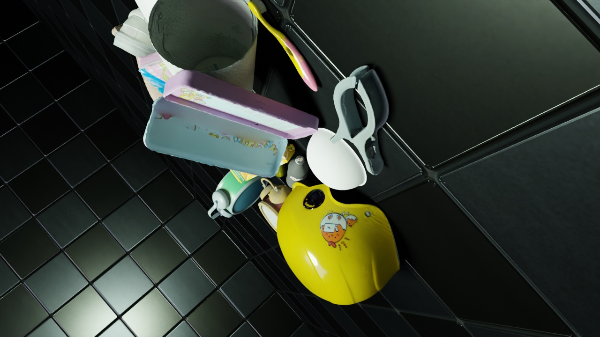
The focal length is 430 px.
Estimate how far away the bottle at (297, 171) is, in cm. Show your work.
Opposite edges: (291, 159), (291, 187)
Real span ≈ 5.1 cm
Span in the image = 187 − 159 = 28 px
Depth = focal length × real span ÷ span in the image = 430 × 5.1 ÷ 28 = 78.3 cm
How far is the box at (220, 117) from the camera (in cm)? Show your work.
Opposite edges: (164, 87), (315, 132)
Real span ≈ 21.6 cm
Span in the image = √((315 − 164)² + (132 − 87)²) = 158 px
Depth = focal length × real span ÷ span in the image = 430 × 21.6 ÷ 158 = 58.8 cm
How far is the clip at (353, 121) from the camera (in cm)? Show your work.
Opposite edges: (374, 69), (367, 171)
Real span ≈ 12.1 cm
Span in the image = √((374 − 367)² + (171 − 69)²) = 102 px
Depth = focal length × real span ÷ span in the image = 430 × 12.1 ÷ 102 = 51.0 cm
